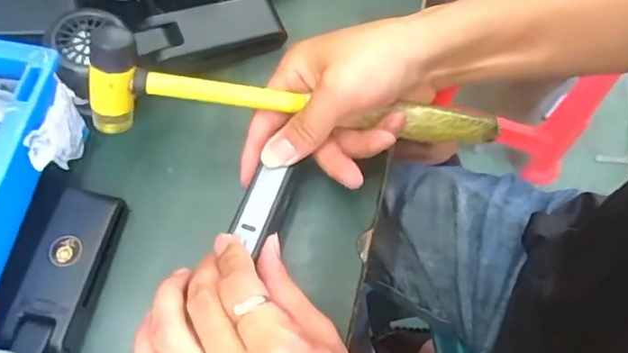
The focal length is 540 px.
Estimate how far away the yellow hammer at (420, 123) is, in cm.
34.1
